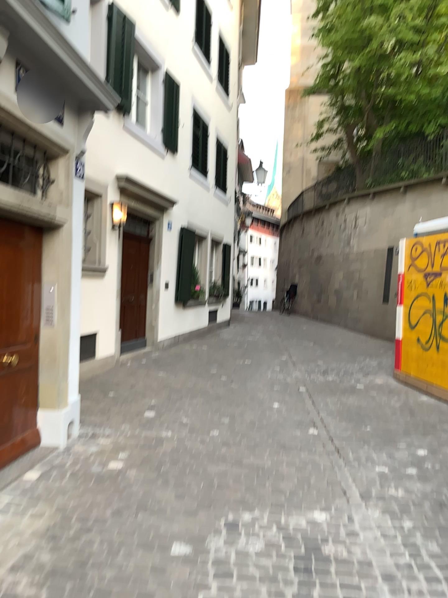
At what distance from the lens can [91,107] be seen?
13.9ft

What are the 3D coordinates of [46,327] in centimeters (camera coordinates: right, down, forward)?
(-148, 25, 413)

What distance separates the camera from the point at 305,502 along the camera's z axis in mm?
3436

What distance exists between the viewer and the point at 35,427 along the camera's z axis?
4.09 metres

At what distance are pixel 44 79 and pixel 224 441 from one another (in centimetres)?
331

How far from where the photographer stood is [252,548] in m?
2.81

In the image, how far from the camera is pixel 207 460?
13.4 feet

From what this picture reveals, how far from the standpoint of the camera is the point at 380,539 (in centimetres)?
298

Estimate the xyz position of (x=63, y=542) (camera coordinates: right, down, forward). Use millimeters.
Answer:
(-895, 1351, 2758)

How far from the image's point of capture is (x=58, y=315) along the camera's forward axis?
4.16 meters

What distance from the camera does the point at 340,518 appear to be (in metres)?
3.22

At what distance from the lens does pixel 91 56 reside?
4941mm

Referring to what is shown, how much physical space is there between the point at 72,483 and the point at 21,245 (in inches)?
70.3

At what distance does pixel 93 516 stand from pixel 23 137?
2.64m

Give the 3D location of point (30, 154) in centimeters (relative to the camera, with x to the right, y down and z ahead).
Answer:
(-145, -107, 372)

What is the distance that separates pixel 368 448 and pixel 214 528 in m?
2.05

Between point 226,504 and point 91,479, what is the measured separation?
3.32 ft
